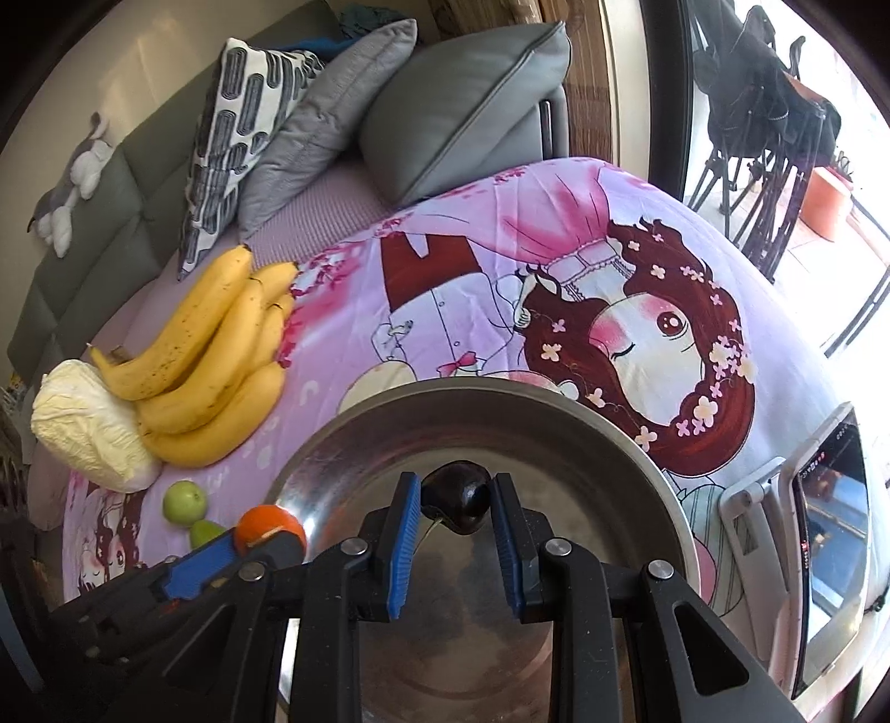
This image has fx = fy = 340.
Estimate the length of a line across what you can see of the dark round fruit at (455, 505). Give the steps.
True size ≈ 2.9 cm
Edges: (455, 461), (455, 533)
Apparent size = 533 - 461 = 72 px
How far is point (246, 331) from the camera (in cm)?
22.4
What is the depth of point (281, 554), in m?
0.116
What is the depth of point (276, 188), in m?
0.387
